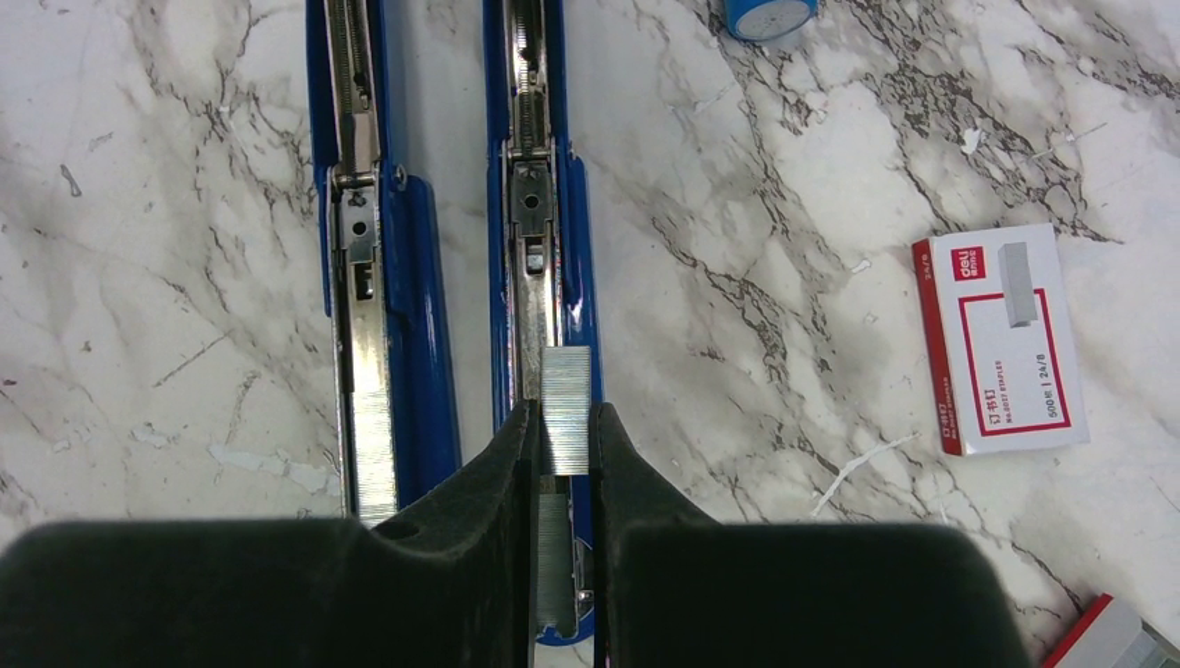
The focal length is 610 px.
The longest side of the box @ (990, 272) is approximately 67 mm.
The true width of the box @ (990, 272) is 42 mm.
